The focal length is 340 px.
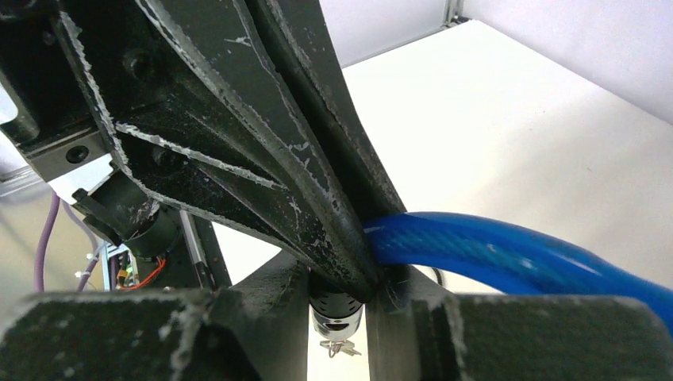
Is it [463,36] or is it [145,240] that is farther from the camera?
[463,36]

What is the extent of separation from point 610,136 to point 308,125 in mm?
634

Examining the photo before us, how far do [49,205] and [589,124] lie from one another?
35.52 inches

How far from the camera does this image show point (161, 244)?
1.473ft

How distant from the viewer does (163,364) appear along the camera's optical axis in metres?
0.031

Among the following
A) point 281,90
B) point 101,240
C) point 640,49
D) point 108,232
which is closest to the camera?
point 281,90

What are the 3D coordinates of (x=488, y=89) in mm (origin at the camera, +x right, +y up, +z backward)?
(276, 189, -630)

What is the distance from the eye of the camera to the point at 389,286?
81mm

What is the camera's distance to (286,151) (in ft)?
0.230

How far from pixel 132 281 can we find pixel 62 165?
43.4 cm

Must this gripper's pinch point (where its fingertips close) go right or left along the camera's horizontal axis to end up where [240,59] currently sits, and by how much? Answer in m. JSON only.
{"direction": "left", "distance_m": 0.017}

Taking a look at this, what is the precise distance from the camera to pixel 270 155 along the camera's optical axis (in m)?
0.077

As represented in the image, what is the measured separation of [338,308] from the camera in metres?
0.112

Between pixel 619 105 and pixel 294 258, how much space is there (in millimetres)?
694

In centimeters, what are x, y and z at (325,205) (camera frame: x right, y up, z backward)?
(-0.3, -0.3, -7.8)

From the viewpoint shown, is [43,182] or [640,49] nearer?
[640,49]

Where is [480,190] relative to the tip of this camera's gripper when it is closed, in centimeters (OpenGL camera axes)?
(20.5, 1.9, -34.3)

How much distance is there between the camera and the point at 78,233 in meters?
0.518

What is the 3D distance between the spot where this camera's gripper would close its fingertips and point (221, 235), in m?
0.384

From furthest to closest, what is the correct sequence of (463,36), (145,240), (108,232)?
(463,36), (145,240), (108,232)

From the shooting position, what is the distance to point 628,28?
0.537 m

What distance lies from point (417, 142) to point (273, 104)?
520 millimetres

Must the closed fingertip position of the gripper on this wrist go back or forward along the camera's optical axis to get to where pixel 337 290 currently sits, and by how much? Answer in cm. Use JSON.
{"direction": "back", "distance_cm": 4.4}

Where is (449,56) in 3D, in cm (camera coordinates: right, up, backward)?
(22.9, 27.9, -70.7)

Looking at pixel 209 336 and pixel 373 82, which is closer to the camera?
pixel 209 336

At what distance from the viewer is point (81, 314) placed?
0.110 ft
